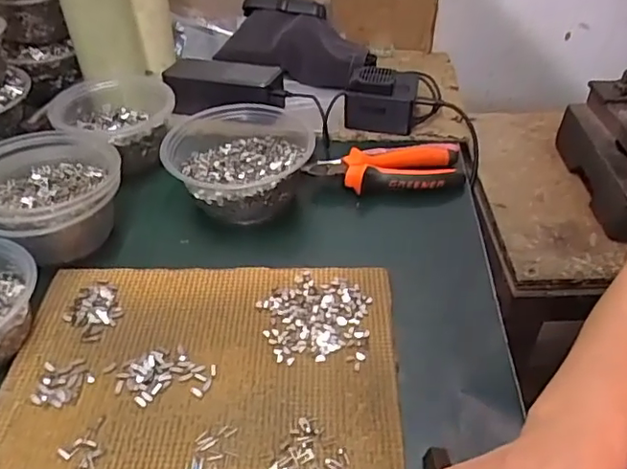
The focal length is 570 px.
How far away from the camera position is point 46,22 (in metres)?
0.646

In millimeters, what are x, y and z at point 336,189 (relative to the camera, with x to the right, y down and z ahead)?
(23, -45, 554)

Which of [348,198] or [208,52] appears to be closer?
[348,198]

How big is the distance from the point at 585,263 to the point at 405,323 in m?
0.192

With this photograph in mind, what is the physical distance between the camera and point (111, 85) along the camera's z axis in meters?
0.612

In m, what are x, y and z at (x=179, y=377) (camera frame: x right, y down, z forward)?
(-0.091, 0.098, 0.396)

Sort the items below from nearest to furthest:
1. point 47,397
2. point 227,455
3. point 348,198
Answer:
point 227,455
point 47,397
point 348,198

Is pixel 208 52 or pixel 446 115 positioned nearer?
pixel 446 115

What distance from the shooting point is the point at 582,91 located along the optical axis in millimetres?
794

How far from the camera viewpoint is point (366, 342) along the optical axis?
41.0 cm

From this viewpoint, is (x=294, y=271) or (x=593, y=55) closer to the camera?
(x=294, y=271)

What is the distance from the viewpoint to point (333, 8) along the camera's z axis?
2.495 feet

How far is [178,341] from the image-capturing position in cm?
42.0

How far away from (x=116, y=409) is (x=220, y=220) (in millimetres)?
201

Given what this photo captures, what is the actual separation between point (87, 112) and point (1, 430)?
35.8 centimetres

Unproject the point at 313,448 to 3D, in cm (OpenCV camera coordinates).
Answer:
(0.1, 13.2, 35.2)

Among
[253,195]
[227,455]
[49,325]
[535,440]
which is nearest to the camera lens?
[535,440]

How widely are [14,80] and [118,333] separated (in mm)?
337

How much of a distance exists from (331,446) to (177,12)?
64.4cm

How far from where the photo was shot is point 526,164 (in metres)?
0.620

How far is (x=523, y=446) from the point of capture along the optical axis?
275mm

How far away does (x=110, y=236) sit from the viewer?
52.7cm

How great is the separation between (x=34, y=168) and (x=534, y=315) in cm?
46.0
